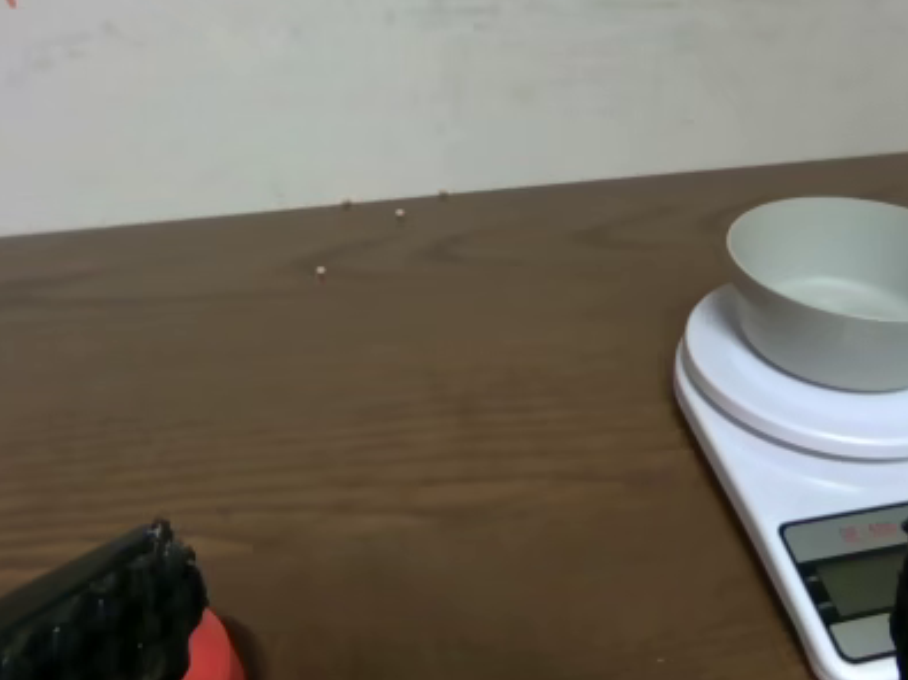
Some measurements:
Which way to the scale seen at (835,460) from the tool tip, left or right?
I'd say right.
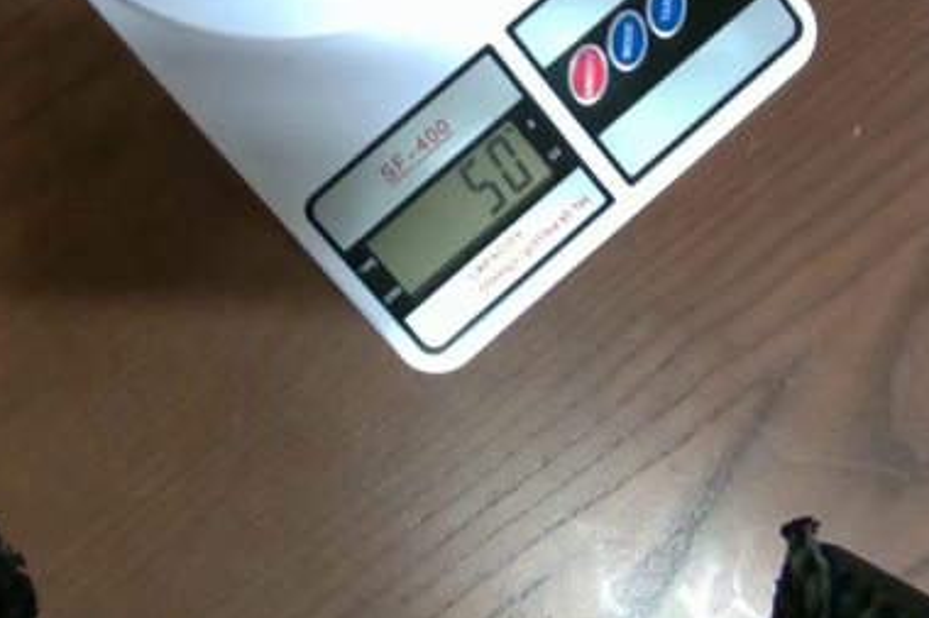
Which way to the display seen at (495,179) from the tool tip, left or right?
I'd say right.
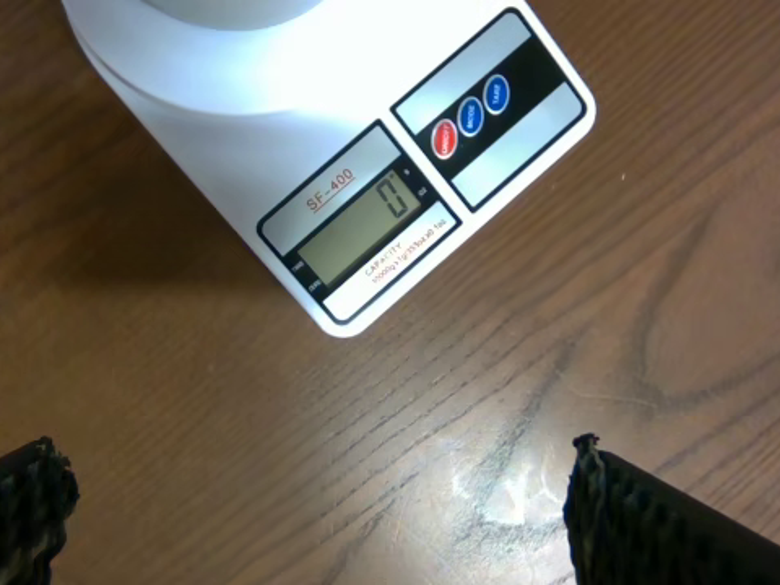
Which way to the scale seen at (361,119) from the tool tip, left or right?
I'd say right.
